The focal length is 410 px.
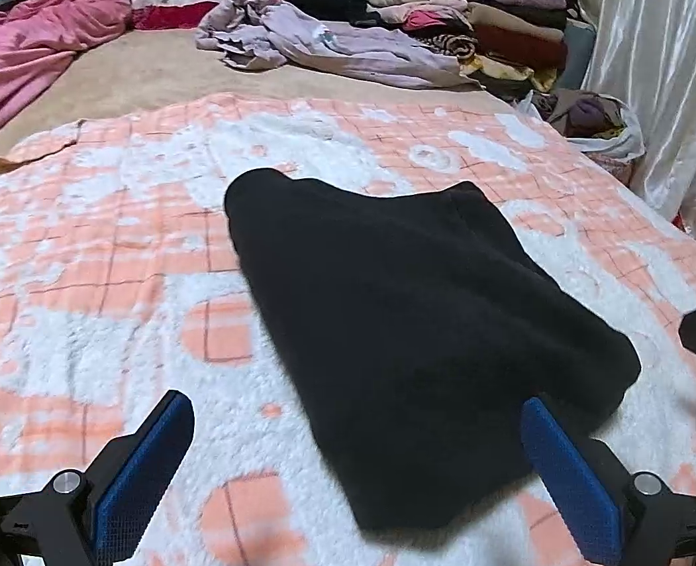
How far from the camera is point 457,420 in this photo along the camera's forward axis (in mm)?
166

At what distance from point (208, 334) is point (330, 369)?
9.6 centimetres

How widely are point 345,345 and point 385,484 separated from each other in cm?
6.6

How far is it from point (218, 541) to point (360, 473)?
7.4cm

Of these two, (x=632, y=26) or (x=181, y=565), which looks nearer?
(x=181, y=565)

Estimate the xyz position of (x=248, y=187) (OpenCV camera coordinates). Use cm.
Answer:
(-7.1, -6.7, 27.9)

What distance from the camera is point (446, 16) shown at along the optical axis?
1.369 m

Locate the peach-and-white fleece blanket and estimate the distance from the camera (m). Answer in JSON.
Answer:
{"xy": [96, 278], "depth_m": 0.256}

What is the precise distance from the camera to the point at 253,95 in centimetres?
60.5

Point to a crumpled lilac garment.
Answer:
(320, 40)

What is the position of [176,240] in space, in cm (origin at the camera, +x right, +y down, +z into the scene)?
(-13.5, -3.3, 29.9)

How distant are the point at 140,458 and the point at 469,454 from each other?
131 millimetres

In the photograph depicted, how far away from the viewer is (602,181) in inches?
21.54

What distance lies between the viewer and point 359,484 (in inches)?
6.18

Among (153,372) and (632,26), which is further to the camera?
(632,26)

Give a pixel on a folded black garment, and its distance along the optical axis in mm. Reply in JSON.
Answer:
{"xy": [416, 324], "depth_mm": 191}

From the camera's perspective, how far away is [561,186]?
0.493m

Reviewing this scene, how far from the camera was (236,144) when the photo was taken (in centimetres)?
43.8

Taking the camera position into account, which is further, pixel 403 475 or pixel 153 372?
pixel 153 372

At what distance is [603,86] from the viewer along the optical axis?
1.464 m
